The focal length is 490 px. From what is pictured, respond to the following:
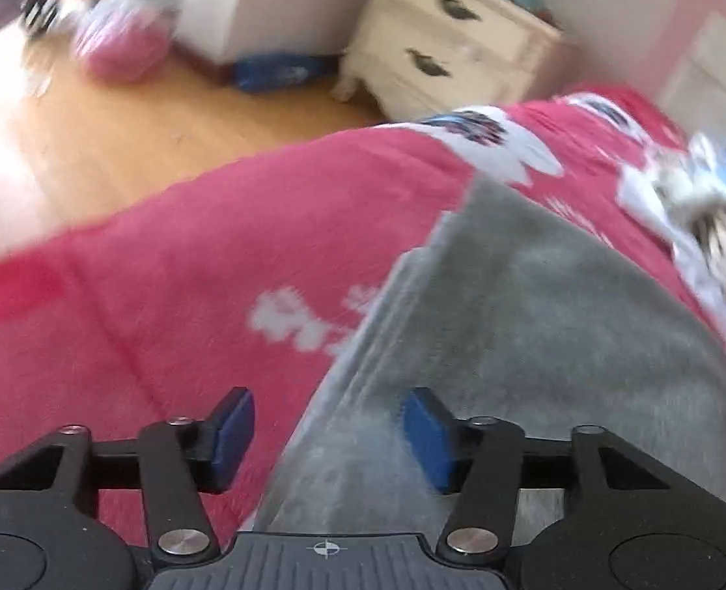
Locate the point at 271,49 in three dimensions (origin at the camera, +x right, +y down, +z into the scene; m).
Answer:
(-0.263, -0.733, 1.293)

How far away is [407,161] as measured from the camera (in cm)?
33.5

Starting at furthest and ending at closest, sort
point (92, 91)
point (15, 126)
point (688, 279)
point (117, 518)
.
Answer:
point (92, 91)
point (15, 126)
point (688, 279)
point (117, 518)

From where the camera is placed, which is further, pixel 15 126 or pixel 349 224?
pixel 15 126

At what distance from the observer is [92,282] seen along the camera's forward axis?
0.569 ft

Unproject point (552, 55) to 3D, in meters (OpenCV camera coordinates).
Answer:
(0.488, -0.597, 1.051)

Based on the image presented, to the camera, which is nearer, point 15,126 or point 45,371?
point 45,371

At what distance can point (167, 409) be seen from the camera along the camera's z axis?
0.517 ft

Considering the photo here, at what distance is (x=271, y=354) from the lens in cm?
19.0

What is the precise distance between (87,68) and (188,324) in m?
1.269

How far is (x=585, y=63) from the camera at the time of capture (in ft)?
4.121

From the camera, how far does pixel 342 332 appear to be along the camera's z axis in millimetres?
212

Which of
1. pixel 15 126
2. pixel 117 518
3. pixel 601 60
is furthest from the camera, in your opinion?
pixel 601 60

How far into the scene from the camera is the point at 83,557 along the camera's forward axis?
0.165ft

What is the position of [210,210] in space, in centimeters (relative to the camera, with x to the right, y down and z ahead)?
(-7.6, -4.2, 23.0)

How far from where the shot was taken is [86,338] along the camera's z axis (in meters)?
0.158

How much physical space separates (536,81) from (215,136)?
32.38 inches

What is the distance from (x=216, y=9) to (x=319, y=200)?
1206 millimetres

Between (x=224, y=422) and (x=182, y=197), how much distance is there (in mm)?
162

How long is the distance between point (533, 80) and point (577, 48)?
0.807 ft

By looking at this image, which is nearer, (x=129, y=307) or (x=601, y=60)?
(x=129, y=307)

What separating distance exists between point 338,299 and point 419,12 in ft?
4.011

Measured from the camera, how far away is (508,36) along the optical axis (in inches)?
41.32
